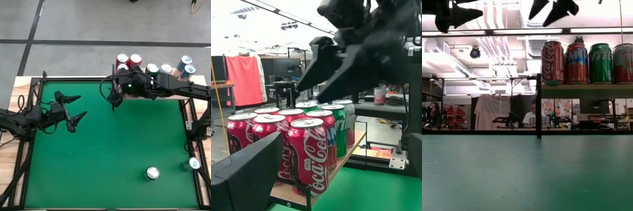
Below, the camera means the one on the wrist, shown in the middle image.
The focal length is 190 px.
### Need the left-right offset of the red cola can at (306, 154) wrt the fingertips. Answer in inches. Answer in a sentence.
To line the gripper up with the red cola can at (306, 154), it needs to move 1.8 in to the left.

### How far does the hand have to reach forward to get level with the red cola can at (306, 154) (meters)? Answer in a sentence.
The axial distance from the jaws to the red cola can at (306, 154) is 0.163 m.

